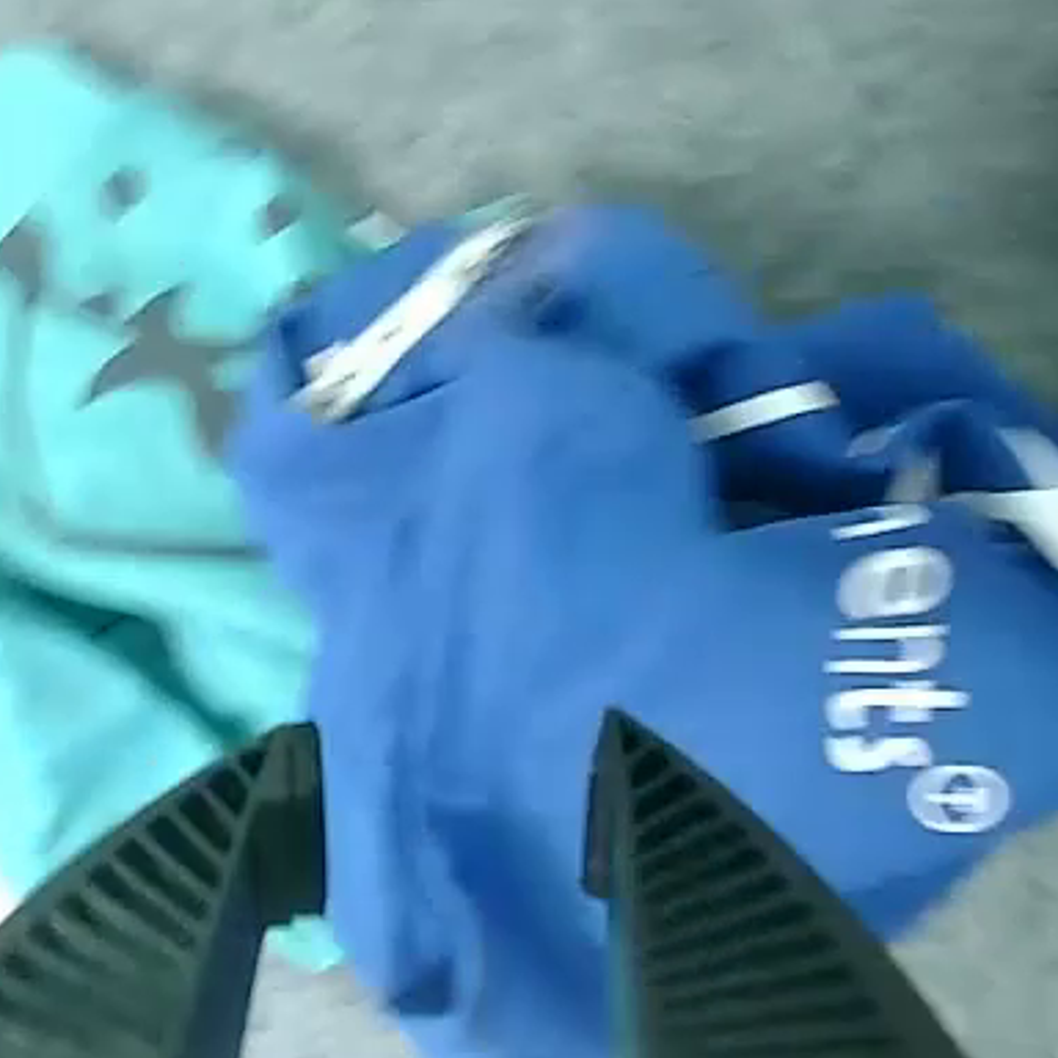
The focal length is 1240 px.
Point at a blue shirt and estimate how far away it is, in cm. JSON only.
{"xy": [759, 657], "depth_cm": 20.8}
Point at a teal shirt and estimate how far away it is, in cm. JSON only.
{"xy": [15, 519], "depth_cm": 25.9}
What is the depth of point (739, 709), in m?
0.212
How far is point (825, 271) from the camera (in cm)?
26.6
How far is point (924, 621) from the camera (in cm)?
20.1
